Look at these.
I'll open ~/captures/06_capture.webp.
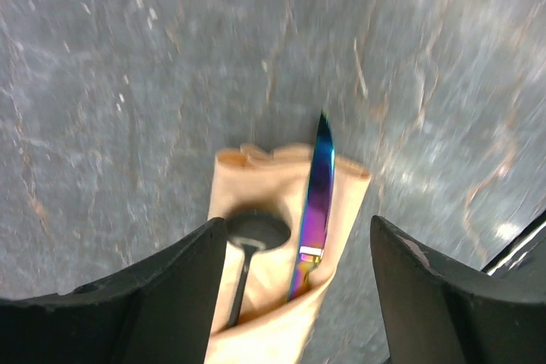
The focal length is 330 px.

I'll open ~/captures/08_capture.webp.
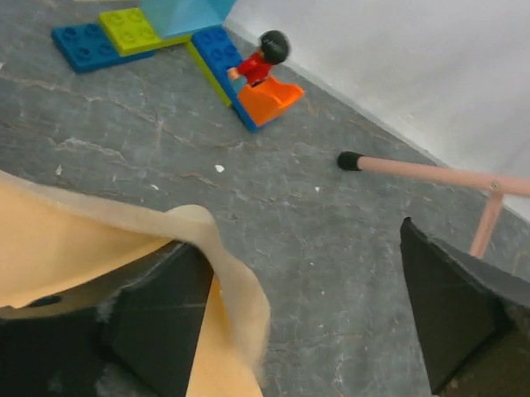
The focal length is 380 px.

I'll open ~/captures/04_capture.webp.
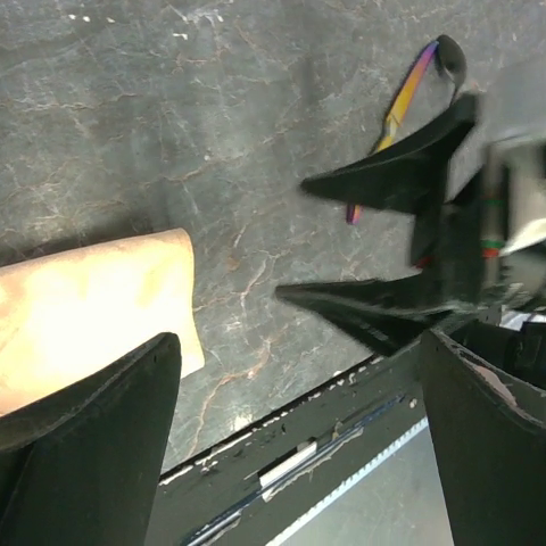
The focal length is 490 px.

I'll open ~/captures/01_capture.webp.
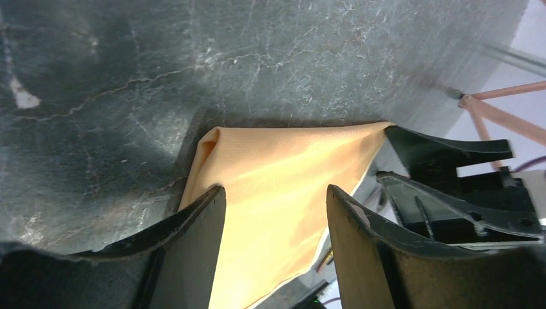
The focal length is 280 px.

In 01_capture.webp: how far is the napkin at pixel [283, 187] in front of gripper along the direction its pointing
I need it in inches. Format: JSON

{"estimate_in": 1.2}

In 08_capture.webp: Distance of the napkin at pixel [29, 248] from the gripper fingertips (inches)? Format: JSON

{"estimate_in": 6.9}

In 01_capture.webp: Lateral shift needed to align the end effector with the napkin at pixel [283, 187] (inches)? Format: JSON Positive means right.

{"right_in": 0.3}

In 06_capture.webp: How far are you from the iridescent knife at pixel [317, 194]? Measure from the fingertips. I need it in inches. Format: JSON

{"estimate_in": 3.0}

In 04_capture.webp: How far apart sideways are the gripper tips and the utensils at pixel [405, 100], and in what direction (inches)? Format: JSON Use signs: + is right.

{"right_in": 4.0}

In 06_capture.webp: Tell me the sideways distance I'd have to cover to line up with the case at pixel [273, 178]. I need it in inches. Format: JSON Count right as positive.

{"right_in": -0.6}

